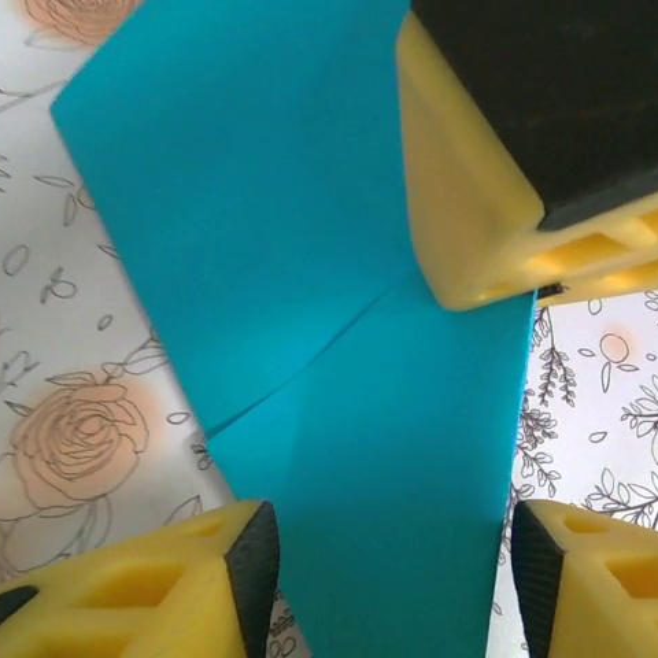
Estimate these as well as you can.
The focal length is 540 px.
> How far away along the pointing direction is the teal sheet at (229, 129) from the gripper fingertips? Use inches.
Roughly 2.6 in ahead of the tips.
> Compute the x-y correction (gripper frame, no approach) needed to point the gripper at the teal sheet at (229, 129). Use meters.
It's 0.039 m to the left and 0.060 m up in the gripper's frame.
